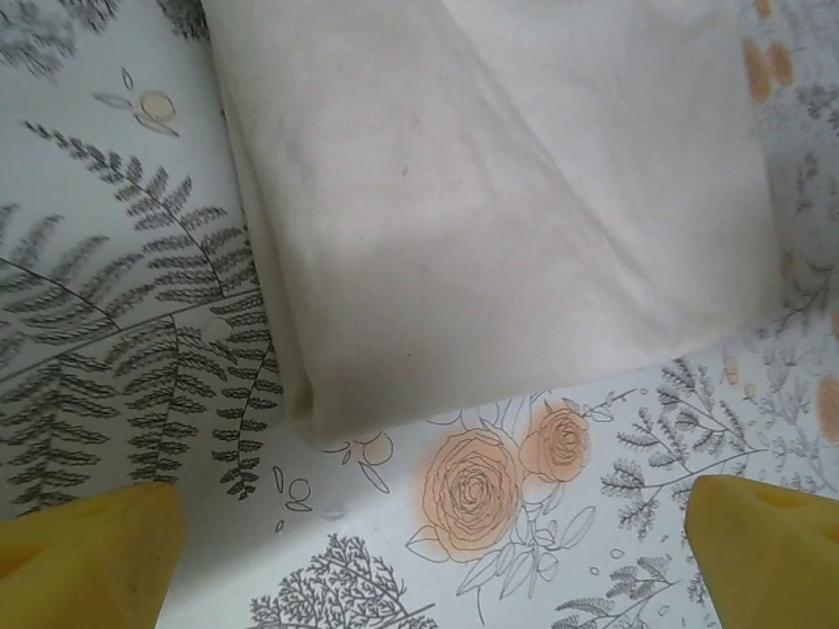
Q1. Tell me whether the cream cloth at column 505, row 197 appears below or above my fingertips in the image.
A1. above

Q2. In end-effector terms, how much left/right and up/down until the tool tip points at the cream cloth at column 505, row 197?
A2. 2.1 centimetres right, 3.9 centimetres up

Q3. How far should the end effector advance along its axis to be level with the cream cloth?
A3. about 7.6 centimetres

